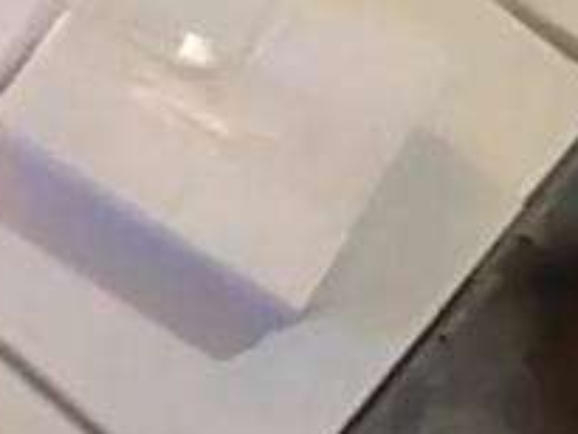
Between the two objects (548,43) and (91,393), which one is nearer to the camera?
(91,393)

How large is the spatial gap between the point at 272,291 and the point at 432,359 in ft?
2.242

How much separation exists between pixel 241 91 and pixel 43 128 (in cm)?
9.2

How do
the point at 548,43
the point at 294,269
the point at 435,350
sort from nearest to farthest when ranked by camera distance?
the point at 294,269, the point at 548,43, the point at 435,350

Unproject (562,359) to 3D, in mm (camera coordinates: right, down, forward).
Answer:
(233, 121, 1472)

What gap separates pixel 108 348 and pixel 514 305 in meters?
0.730

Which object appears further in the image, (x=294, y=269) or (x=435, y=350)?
(x=435, y=350)

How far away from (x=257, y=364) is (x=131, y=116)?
12.6 centimetres

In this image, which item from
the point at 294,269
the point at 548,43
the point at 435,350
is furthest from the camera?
the point at 435,350

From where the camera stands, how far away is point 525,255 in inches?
55.78

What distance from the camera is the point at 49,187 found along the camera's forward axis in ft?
2.494

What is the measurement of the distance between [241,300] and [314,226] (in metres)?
0.047

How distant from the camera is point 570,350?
4.831 ft

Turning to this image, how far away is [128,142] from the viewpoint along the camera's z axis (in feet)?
2.493

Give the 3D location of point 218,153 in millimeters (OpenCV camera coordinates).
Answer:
(-32, -29, 762)

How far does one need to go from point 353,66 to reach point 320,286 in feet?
0.336

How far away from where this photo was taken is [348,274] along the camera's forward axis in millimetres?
775

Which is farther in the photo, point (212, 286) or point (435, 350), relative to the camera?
point (435, 350)

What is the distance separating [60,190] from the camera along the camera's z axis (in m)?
0.760

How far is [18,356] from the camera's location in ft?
2.554

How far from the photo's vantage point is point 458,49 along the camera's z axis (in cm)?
97.7

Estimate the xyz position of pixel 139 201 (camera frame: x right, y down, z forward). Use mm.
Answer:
(-67, -7, 755)

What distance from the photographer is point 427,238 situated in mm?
789
